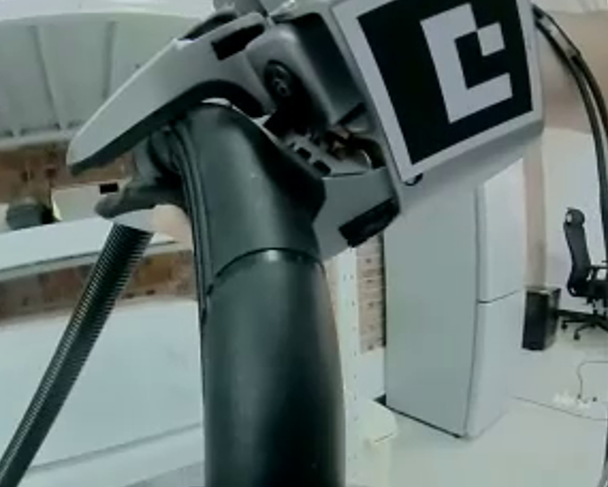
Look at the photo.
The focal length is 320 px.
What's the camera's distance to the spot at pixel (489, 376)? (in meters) Approximately 1.305m.
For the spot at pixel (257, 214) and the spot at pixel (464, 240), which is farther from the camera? The spot at pixel (464, 240).
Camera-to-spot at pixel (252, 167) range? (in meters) Approximately 0.107m.
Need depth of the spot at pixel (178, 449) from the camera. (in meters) Approximately 0.482m.
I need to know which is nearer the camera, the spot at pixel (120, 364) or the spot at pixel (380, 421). The spot at pixel (120, 364).
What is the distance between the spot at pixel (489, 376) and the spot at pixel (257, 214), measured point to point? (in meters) Approximately 1.597m.
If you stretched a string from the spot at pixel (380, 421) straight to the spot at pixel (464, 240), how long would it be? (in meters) Approximately 0.840m.
